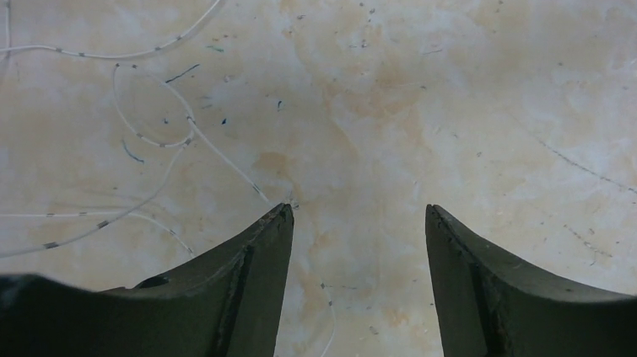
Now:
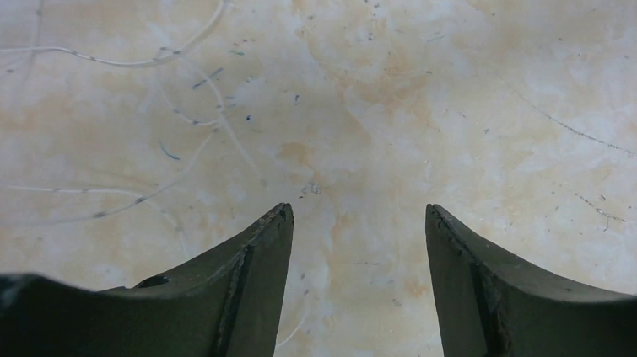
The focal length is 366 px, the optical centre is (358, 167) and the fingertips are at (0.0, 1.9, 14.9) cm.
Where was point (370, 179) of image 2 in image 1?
[354, 197]
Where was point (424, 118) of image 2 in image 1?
[415, 136]
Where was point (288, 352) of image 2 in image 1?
out of view
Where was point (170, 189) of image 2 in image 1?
[131, 193]
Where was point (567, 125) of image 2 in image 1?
[561, 153]
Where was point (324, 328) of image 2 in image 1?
[294, 355]
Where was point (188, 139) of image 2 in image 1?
[156, 140]
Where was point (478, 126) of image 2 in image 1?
[471, 149]
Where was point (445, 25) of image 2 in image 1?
[443, 38]
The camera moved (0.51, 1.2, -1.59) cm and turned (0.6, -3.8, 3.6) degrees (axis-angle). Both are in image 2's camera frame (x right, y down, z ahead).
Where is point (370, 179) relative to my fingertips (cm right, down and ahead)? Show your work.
Match in image 1: (354, 197)
Lens distortion: small
With the camera's turn undone = (354, 197) rotated by (-0.6, 3.8, -3.6) degrees = (380, 200)
Disparity in y = 200 - 179 = 21 px
Pixels from centre = 200 - 167 = 33 px
Depth = (focal length * move down - pixels from centre * move ahead) / disparity = (366 * 1.2 - 33 * (-1.59)) / 21 = (439.2 - (-52.47)) / 21 = 491.67 / 21 = 23.4 cm
Right of the camera = (x - centre x) * depth / focal length = (370 - 358) * 23.4 / 366 = 0.8 cm
Down from the camera = (y - centre y) * depth / focal length = (179 - 167) * 23.4 / 366 = 0.8 cm
From the fingertips = (right, down, depth) - fingertips = (0.8, 0.8, 23.4) - (0.0, 1.9, 14.9) = (0.8, -1.1, 8.5) cm
Is that point where the fingertips would close? no
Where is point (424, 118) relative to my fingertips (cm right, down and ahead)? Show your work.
Match in image 1: (415, 136)
Lens distortion: small
With the camera's turn undone = (415, 136) rotated by (-0.6, 3.8, -3.6) degrees = (438, 135)
Disparity in y = 135 - 118 = 17 px
Pixels from centre = 135 - 167 = -32 px
Depth = (focal length * move down - pixels from centre * move ahead) / disparity = (366 * 1.2 - (-32) * (-1.59)) / 17 = (439.2 - 50.88) / 17 = 388.32 / 17 = 22.8 cm
Right of the camera = (x - centre x) * depth / focal length = (424 - 358) * 22.8 / 366 = 4.1 cm
Down from the camera = (y - centre y) * depth / focal length = (118 - 167) * 22.8 / 366 = -3.1 cm
From the fingertips = (right, down, depth) - fingertips = (4.1, -3.1, 22.8) - (0.0, 1.9, 14.9) = (4.1, -5.0, 7.9) cm
Is that point where the fingertips would close? no
